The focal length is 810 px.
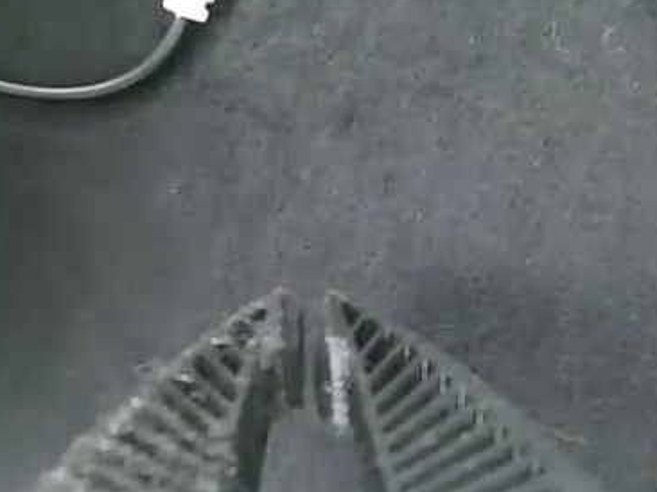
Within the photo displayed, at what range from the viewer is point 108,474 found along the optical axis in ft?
0.300

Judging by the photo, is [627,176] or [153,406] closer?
[153,406]

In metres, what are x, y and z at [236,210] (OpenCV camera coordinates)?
(-0.017, -0.007, 0.152)

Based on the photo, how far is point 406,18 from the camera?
0.494 ft

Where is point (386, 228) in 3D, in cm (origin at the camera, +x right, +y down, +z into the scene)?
(1.1, -0.3, 15.1)

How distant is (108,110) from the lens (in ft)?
0.500

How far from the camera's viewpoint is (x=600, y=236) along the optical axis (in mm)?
150

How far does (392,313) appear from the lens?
15.1cm

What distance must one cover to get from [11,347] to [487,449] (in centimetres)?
9.6

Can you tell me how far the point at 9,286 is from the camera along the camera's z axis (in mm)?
153

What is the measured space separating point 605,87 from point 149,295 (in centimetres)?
9.3

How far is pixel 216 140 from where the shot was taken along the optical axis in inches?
5.98

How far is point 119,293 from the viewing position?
15.3cm

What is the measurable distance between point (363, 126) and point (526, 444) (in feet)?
0.243

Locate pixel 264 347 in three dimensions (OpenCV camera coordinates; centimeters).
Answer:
(-0.9, 1.4, 11.5)

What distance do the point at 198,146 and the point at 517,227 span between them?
2.41 inches

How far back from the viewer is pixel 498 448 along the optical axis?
0.095 metres

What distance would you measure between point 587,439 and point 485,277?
0.116 feet

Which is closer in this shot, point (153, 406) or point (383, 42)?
point (153, 406)

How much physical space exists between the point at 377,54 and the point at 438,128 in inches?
0.70

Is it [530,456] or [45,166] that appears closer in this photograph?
[530,456]
